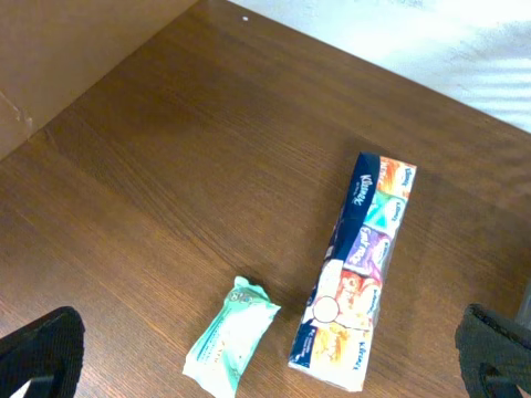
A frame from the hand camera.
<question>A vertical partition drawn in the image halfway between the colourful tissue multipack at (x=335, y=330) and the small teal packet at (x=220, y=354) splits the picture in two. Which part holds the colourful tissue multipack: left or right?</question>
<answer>Right.</answer>
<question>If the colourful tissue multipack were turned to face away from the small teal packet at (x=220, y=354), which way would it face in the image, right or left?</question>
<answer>Right.</answer>
